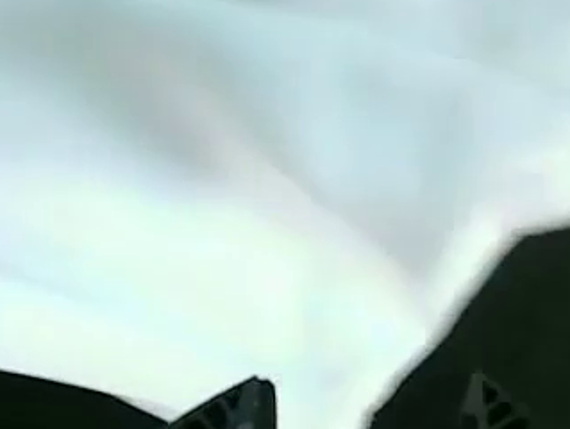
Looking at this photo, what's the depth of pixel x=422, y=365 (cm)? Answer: 16.6
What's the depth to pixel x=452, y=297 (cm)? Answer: 16.0
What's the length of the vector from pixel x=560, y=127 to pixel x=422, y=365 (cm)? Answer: 5.5
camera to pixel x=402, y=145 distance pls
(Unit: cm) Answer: 15.1
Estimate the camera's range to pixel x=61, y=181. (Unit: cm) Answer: 15.7
